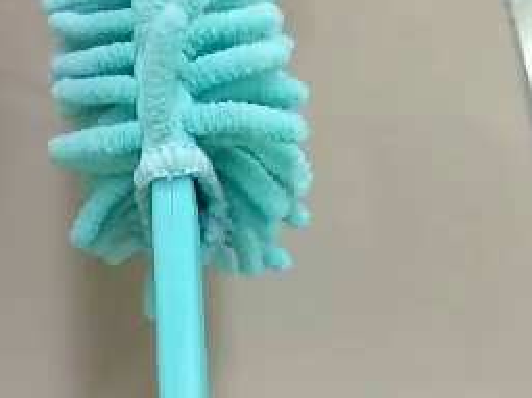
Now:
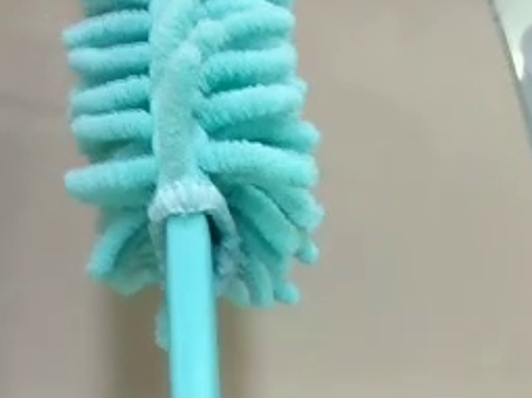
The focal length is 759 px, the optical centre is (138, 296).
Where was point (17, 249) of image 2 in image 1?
[9, 231]
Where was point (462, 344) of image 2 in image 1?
[451, 362]
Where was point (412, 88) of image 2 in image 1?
[422, 93]
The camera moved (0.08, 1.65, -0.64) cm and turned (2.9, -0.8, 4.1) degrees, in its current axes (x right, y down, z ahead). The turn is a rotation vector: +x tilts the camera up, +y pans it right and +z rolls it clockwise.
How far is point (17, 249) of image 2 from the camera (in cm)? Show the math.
In image 1: (9, 231)
Lens distortion: small
Without the rotation = (9, 231) rotated by (-2.9, 0.8, -4.1) degrees = (17, 279)
Disparity in y = 279 - 249 = 30 px
Pixels from centre = 279 - 296 = -17 px
Depth = (focal length * move down - pixels from centre * move ahead) / disparity = (759 * 1.65 - (-17) * (-0.64)) / 30 = (1252.35 - 10.88) / 30 = 1241.47 / 30 = 41.4 cm
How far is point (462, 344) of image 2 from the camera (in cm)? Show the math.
In image 1: (451, 362)
Lens distortion: too large to triangulate
Depth by eye ≈ 38.6 cm
